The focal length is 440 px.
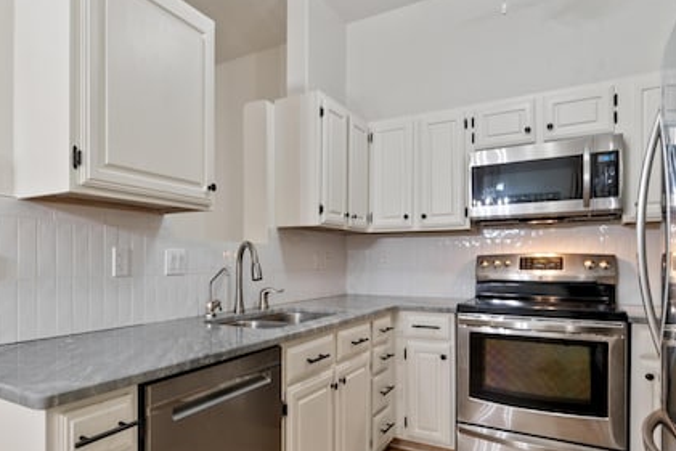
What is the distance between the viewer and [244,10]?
3.41 meters

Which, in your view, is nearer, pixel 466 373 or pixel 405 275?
pixel 466 373

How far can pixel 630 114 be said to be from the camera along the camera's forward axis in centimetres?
263

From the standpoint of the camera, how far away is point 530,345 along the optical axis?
243 centimetres

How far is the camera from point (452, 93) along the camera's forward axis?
3.42 metres

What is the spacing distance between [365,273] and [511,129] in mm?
1477

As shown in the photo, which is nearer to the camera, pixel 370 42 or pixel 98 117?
pixel 98 117

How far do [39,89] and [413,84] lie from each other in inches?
107

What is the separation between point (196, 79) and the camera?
6.04 feet

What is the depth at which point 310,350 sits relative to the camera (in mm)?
1819

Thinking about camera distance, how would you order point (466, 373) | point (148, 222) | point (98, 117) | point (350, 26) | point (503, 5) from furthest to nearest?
point (350, 26), point (503, 5), point (466, 373), point (148, 222), point (98, 117)

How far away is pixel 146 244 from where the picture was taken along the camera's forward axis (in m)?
1.90

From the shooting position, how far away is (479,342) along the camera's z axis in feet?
8.34

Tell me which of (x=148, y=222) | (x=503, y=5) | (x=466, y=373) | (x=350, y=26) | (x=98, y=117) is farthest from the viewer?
(x=350, y=26)

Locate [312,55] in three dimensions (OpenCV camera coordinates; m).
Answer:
(-0.19, -1.17, 3.22)

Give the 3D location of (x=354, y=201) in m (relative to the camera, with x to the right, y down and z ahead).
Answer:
(0.10, -0.15, 3.12)

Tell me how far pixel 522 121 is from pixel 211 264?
80.7 inches

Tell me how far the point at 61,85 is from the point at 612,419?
280 cm

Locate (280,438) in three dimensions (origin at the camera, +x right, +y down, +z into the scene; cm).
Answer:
(-22, 81, 158)

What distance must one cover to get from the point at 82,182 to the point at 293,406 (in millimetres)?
1112

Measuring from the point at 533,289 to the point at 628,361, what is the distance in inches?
26.1

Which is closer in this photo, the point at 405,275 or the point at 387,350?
the point at 387,350

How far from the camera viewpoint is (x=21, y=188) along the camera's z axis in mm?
1434
